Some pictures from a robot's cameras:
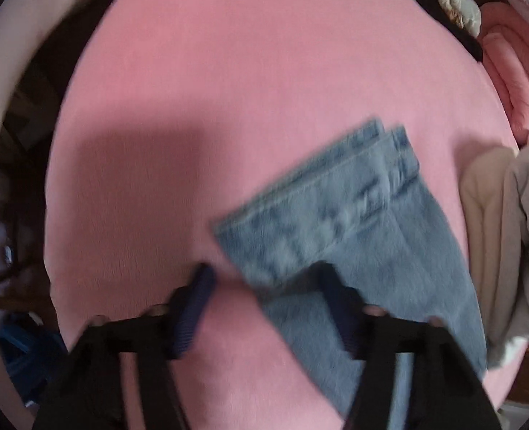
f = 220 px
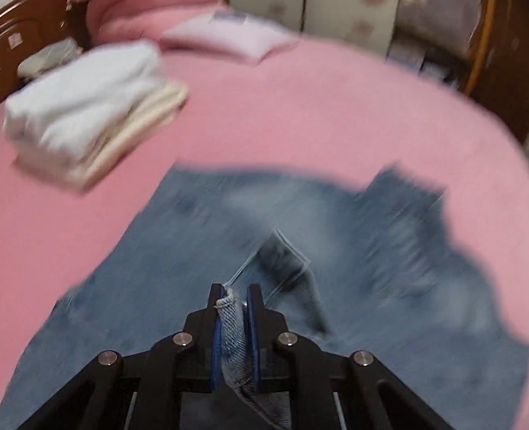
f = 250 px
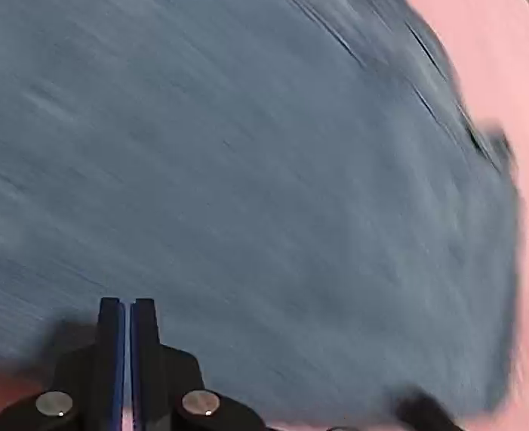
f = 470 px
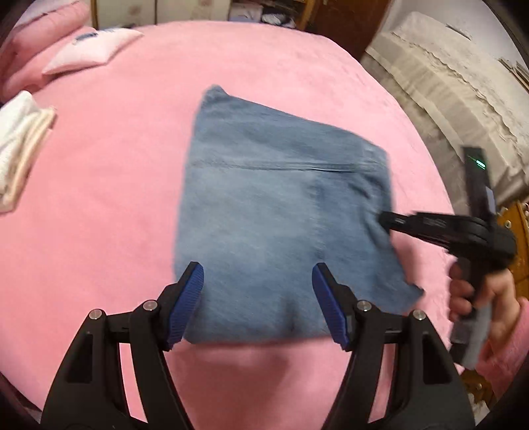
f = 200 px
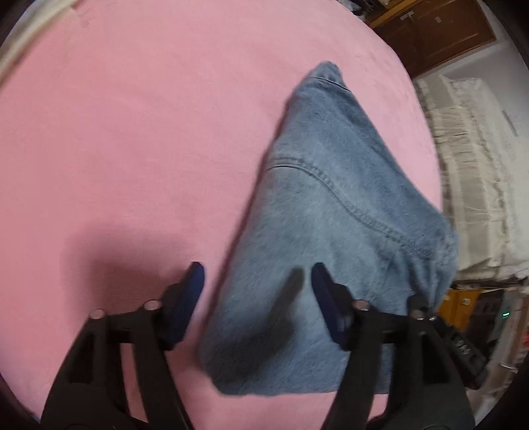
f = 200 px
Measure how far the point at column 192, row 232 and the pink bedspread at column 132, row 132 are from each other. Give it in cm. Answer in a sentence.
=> The pink bedspread at column 132, row 132 lies at a distance from the point at column 192, row 232 of about 10.1 cm.
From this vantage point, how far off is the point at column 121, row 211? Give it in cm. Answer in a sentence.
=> From the lens, the point at column 121, row 211 is about 13.0 cm away.
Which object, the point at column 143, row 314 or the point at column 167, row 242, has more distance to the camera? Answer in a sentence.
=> Of the point at column 143, row 314 and the point at column 167, row 242, the more distant from the viewpoint is the point at column 167, row 242.
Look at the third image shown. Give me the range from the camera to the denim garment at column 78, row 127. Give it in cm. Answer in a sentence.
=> The photo places the denim garment at column 78, row 127 at a depth of 16.1 cm.
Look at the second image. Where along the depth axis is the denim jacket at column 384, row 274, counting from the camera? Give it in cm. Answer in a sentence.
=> The denim jacket at column 384, row 274 lies at roughly 24.6 cm from the camera.
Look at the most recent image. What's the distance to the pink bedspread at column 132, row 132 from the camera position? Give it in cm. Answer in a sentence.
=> Seen from the camera, the pink bedspread at column 132, row 132 lies at a depth of 13.8 cm.
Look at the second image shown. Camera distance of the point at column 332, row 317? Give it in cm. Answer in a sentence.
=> From where the picture was taken, the point at column 332, row 317 is about 21.4 cm away.
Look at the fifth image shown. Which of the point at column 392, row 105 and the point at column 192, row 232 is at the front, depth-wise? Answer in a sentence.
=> When the point at column 392, row 105 and the point at column 192, row 232 are compared by distance to the camera, the closer is the point at column 192, row 232.
